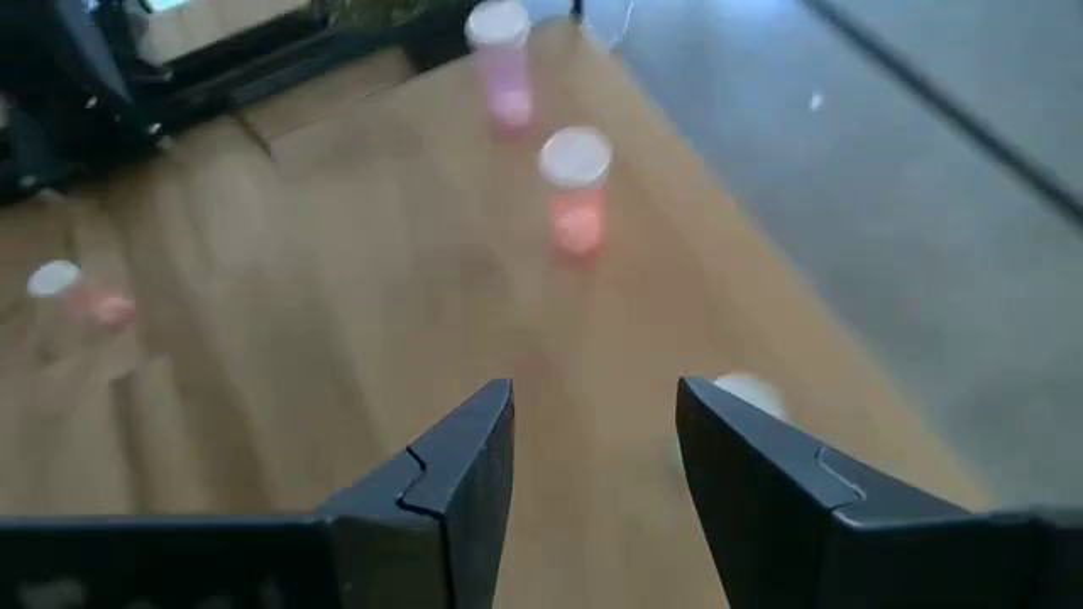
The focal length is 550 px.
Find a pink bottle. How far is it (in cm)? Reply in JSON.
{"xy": [491, 27], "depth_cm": 24.1}
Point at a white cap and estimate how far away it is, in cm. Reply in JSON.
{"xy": [577, 151], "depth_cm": 20.9}
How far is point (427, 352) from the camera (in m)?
0.245
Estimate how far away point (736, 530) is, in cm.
8.1
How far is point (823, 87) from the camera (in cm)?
158.5
